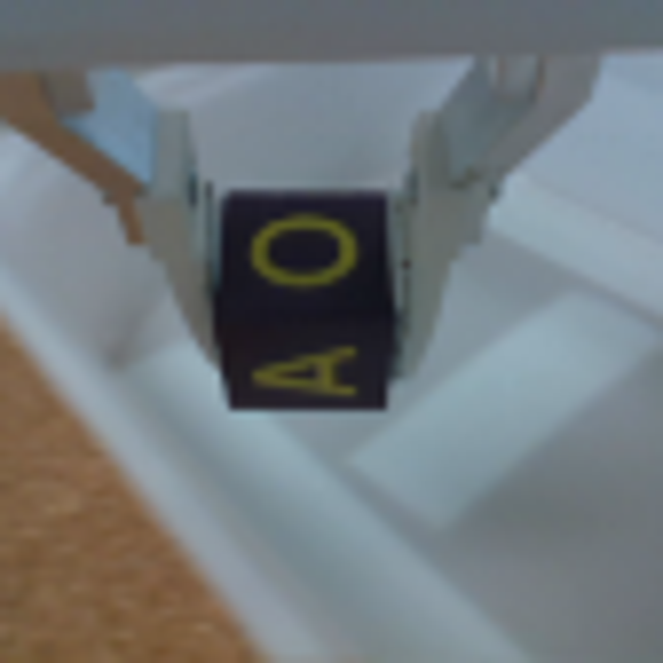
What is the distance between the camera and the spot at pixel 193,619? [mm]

291

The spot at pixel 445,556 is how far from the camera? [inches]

11.7

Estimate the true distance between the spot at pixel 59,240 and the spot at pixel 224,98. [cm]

10.3

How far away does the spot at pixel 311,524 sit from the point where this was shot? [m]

0.309

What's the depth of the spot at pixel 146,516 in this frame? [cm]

32.6

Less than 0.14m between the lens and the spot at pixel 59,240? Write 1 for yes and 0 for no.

0

